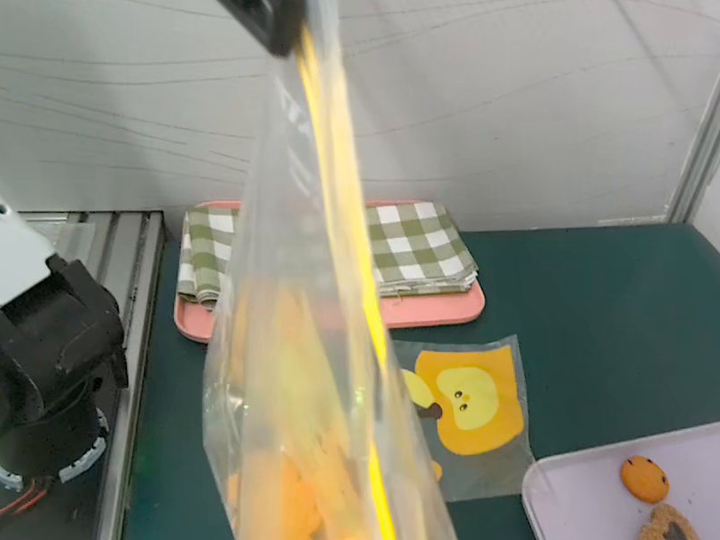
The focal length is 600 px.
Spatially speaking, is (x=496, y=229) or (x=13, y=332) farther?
(x=496, y=229)

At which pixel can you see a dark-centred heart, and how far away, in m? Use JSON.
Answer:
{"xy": [675, 536], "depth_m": 0.454}

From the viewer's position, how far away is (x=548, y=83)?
720 mm

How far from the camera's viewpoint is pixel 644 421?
1.822 ft

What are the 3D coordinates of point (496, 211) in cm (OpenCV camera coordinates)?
(19.7, -7.7, 81.4)

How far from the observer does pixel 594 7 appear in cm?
67.5

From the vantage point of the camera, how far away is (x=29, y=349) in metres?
0.395

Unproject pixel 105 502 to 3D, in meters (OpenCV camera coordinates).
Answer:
(-0.173, 0.154, 0.471)

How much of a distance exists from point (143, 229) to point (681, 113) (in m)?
0.706

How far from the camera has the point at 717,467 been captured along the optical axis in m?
0.511

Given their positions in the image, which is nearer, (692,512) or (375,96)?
(692,512)

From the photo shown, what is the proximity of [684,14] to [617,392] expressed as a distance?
0.459 m

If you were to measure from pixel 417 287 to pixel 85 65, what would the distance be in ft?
1.273

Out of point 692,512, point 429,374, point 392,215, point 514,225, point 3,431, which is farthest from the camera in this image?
point 514,225

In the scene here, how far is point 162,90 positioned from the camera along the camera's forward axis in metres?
0.686

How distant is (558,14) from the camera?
2.216ft

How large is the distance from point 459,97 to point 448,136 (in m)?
0.048

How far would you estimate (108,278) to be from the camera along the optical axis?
666mm
